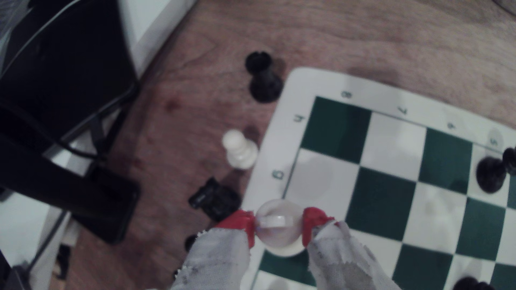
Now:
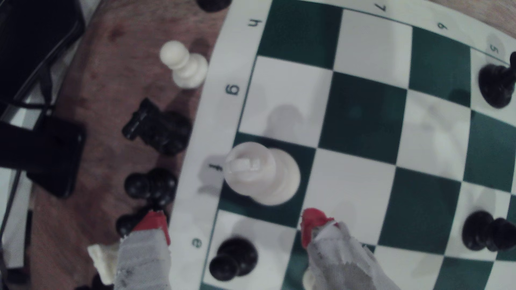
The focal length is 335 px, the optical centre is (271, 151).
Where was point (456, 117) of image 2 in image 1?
[454, 203]
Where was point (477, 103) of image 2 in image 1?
[473, 191]
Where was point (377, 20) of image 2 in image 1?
[398, 122]
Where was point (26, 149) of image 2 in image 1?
[84, 195]
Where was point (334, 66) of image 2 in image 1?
[361, 161]
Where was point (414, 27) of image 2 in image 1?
[427, 129]
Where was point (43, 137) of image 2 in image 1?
[99, 188]
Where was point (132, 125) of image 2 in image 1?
[198, 196]
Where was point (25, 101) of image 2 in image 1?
[71, 144]
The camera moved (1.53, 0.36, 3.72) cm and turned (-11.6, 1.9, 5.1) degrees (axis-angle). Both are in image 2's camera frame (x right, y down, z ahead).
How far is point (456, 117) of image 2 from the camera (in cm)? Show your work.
Same point in image 1: (454, 203)
Lens distortion: too large to triangulate
Depth by eye ≈ 13.8 cm
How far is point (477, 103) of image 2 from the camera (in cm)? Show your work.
Same point in image 1: (473, 191)
Lens distortion: too large to triangulate
Depth by eye ≈ 13.7 cm
